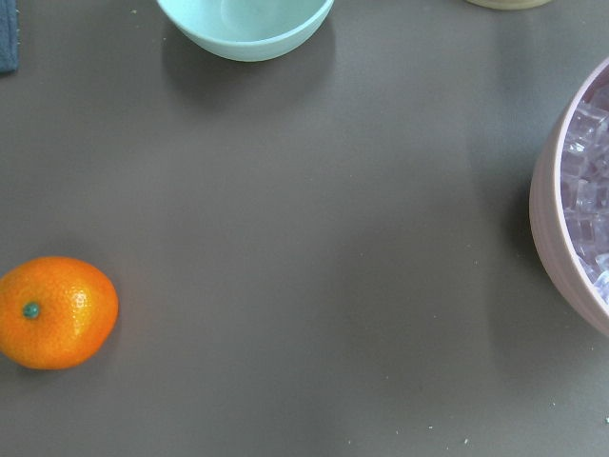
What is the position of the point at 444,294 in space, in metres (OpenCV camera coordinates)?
(0.099, 0.048, 0.314)

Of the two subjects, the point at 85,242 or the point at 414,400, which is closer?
the point at 414,400

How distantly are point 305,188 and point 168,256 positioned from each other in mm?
112

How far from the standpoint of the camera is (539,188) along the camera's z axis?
0.813 ft

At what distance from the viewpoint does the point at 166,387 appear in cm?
30.6

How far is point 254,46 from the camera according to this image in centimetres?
29.1

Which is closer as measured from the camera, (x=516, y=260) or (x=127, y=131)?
(x=516, y=260)

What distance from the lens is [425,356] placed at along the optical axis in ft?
1.006

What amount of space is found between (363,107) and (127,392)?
0.269 m

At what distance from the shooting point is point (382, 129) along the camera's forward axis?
1.099 feet

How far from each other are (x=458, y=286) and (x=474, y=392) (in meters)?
0.073

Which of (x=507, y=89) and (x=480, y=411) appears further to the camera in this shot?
(x=507, y=89)

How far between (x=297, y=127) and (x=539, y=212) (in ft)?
0.583

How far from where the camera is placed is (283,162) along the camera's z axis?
1.089 ft

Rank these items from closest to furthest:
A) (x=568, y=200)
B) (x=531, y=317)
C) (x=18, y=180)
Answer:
1. (x=568, y=200)
2. (x=531, y=317)
3. (x=18, y=180)

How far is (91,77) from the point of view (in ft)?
1.136

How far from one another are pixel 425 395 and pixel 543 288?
113 millimetres

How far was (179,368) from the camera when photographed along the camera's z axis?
30.8cm

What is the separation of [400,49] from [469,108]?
0.234ft

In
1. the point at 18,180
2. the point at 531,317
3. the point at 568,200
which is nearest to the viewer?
the point at 568,200

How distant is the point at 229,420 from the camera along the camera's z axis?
0.301m

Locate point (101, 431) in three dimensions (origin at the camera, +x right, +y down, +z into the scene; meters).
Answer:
(-0.140, 0.140, 0.301)

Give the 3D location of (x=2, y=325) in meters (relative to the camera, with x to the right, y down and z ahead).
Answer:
(-0.180, 0.058, 0.261)
